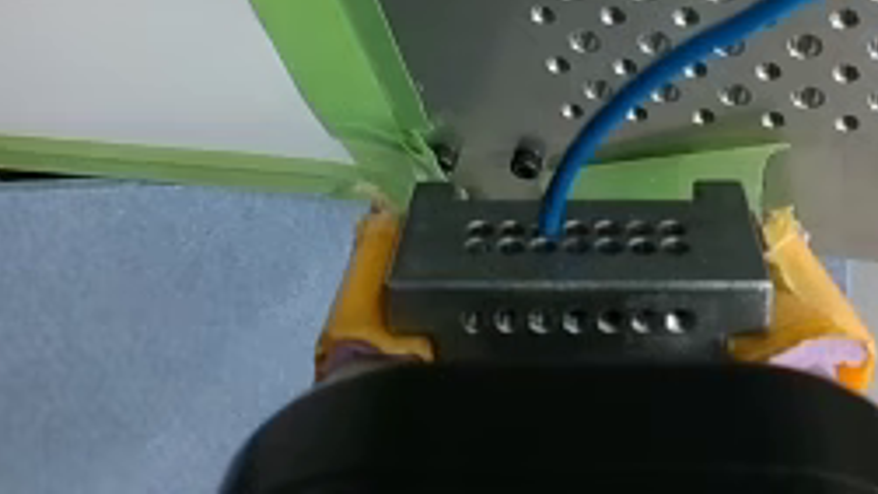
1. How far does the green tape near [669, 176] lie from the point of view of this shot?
approximately 33.1 centimetres
